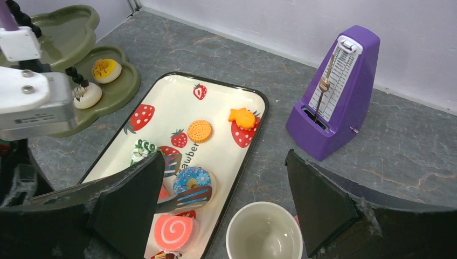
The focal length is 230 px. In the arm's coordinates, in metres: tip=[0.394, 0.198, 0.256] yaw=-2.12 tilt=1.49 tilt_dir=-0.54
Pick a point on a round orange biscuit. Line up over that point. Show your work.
Round orange biscuit: pixel (199, 130)
Going straight down, the gripper lands at: (239, 215)
Offset right in the picture ≈ -0.077 m
Offset up in the picture ≈ 0.181 m
Picture right, in the arm's axes = (cos(yaw), sin(yaw)) = (cos(-2.12), sin(-2.12)) = (-0.522, -0.853)
Picture up, in the arm's axes = (-sin(yaw), cos(yaw)) = (0.853, -0.522)
Move = offset right × picture right + offset up × picture up = -0.077 × (-0.522, -0.853) + 0.181 × (0.853, -0.522) = (0.195, -0.029) m
Goal = tip + move = (0.394, 0.198) + (0.195, -0.029) = (0.589, 0.169) m
Distance to move = √(0.195² + (-0.029)²) = 0.197 m
Lined up to begin with (within 0.02 m)? 0.197 ≥ 0.02, so no
